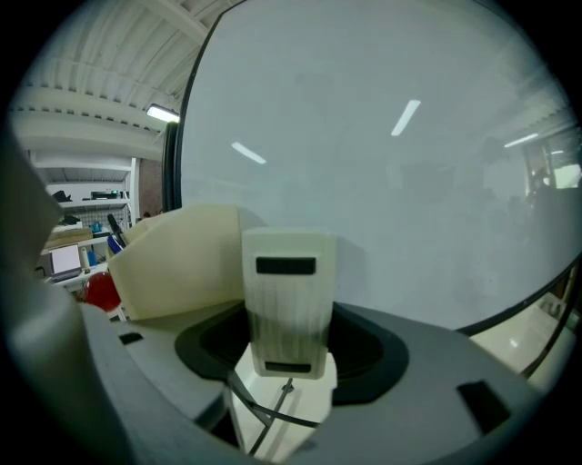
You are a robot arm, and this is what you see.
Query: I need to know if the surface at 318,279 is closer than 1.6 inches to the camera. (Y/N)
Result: N
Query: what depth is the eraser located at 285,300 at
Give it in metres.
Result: 0.070 metres
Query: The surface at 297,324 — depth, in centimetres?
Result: 7.1 centimetres
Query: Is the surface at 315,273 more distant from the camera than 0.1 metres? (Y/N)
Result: N
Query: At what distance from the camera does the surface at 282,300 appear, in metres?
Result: 0.071 metres
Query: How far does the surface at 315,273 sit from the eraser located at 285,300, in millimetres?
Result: 22 millimetres
